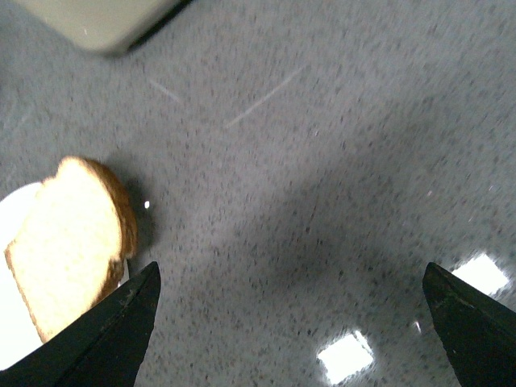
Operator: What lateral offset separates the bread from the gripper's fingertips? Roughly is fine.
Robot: left: 14 cm
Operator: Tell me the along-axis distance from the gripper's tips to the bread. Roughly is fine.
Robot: ~11 cm
